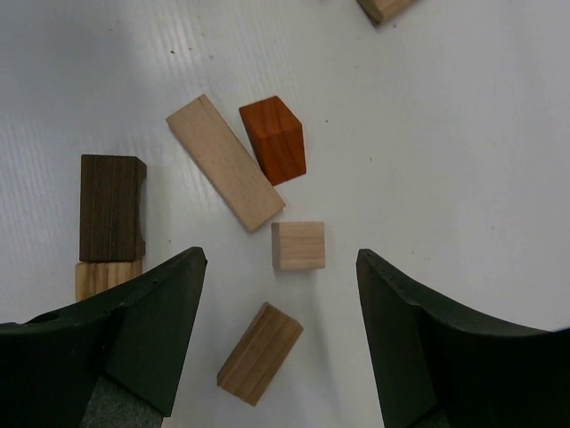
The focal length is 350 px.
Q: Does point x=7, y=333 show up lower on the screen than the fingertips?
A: Yes
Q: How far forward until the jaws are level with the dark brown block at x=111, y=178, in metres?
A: 0.057 meters
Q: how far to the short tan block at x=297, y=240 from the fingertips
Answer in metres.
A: 0.069 meters
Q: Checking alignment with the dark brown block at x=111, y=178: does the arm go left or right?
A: Left
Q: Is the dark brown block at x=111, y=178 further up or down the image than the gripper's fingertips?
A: Up
